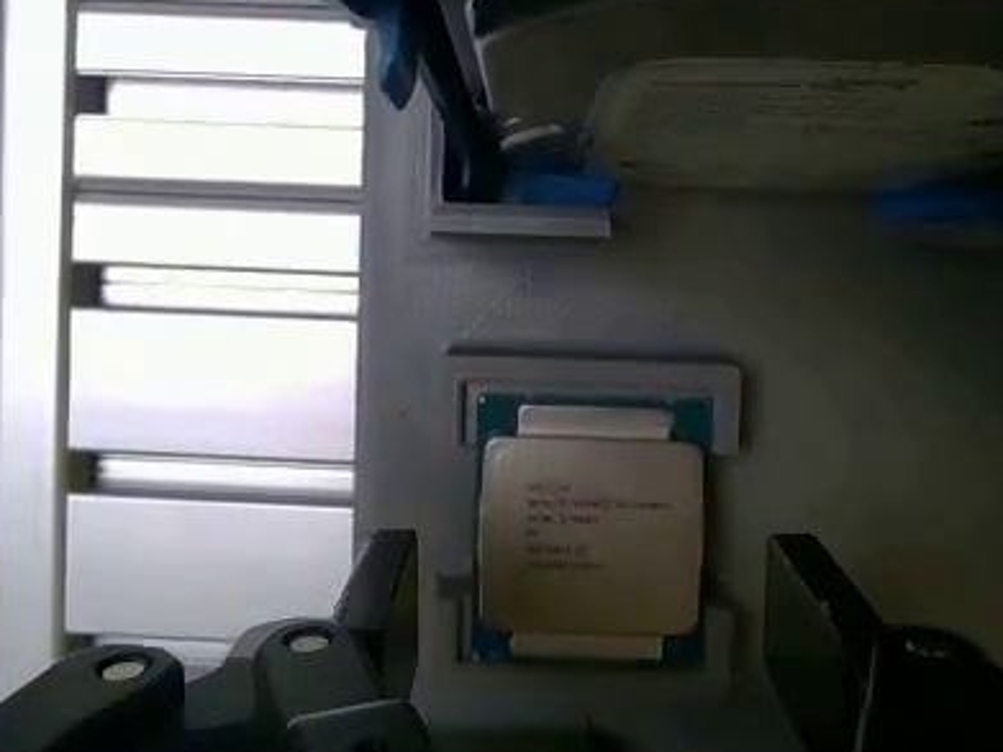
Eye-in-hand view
The width of the cpu at x=586, y=532 is 4 centimeters.
The estimated depth of the cpu at x=586, y=532 from the camera is 19 centimeters.
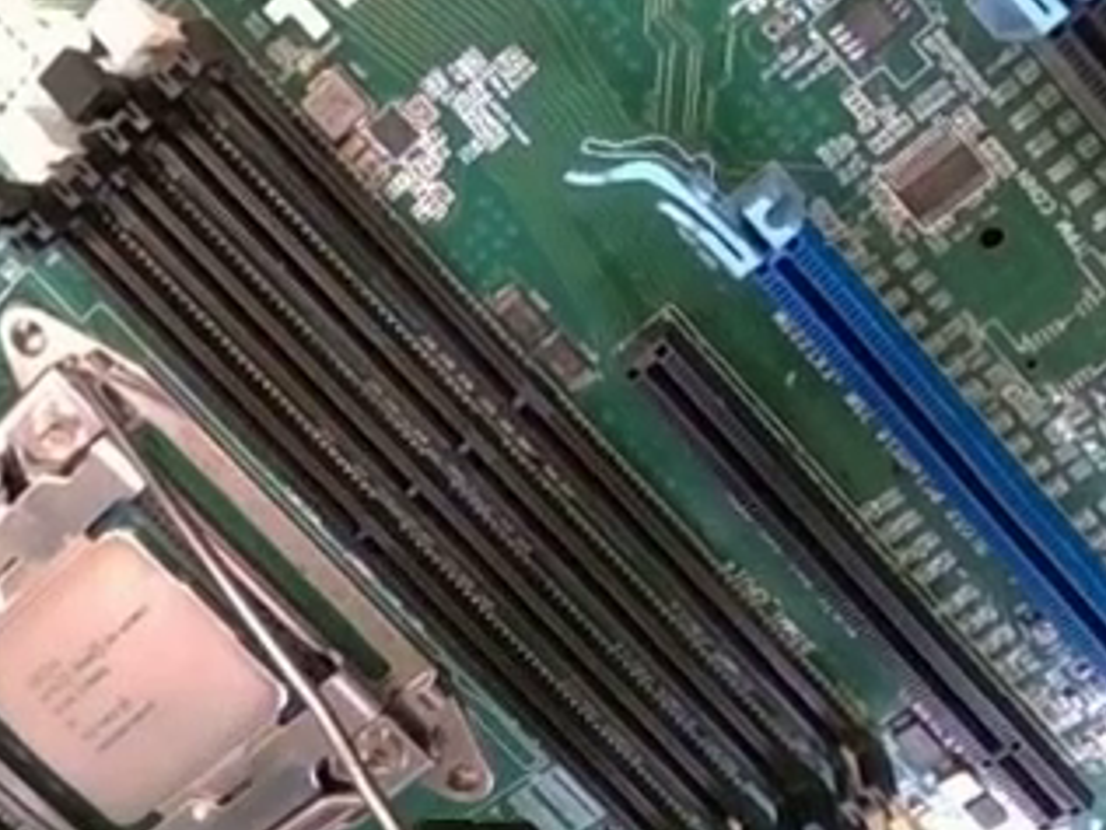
The estimated depth of the cpu at x=110, y=670 from the camera is 22 centimeters.
